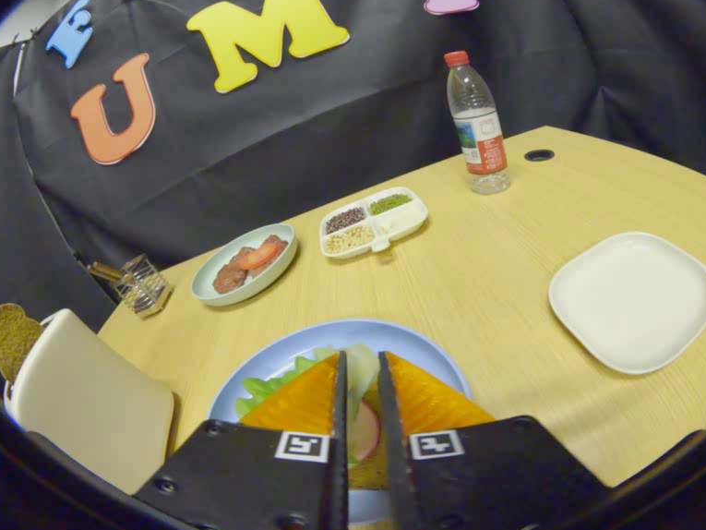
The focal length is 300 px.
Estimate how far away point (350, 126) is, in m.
0.68
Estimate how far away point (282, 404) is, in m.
0.09
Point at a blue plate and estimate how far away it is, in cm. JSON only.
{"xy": [343, 332], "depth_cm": 23.2}
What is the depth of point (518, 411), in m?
0.13
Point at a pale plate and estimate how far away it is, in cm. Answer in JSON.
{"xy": [609, 298], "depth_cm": 16.4}
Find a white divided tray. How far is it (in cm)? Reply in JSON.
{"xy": [392, 224], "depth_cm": 41.4}
